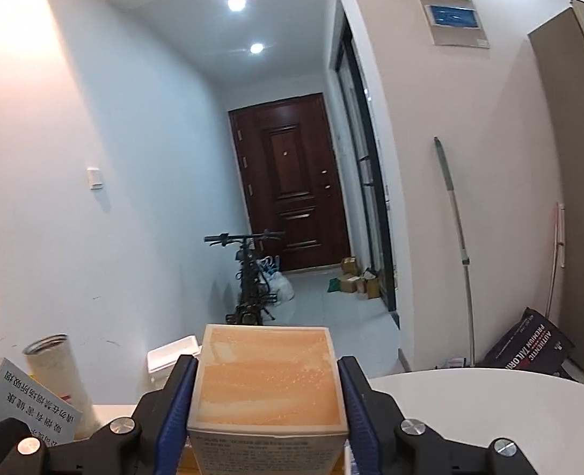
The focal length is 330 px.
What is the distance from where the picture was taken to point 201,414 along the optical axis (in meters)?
0.09

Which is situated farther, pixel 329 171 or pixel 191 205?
pixel 329 171

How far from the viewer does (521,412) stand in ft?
1.04

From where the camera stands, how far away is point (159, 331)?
1551mm

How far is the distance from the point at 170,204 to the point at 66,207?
3.166ft

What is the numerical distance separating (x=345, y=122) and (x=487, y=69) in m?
1.94

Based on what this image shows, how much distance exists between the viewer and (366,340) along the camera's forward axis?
7.025 ft

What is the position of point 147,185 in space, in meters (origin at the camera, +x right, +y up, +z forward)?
(-0.793, 0.309, 1.704)

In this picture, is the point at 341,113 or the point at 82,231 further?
the point at 341,113

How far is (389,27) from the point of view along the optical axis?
1269 mm

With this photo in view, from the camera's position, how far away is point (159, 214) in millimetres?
1801

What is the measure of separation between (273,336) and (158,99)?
2.26 m

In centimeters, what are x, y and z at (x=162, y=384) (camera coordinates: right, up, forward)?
(-57.3, -64.6, 128.1)

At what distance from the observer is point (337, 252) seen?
4.19 m

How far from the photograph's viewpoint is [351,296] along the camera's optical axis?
9.976ft

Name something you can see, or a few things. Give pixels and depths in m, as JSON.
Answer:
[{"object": "carton", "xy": [31, 397], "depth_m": 0.109}, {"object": "round white table", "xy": [506, 430], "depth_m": 0.297}, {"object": "square tan box", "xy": [268, 395], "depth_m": 0.097}]

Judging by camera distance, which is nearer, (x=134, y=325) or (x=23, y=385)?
(x=23, y=385)

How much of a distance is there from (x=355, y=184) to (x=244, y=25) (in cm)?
185.4
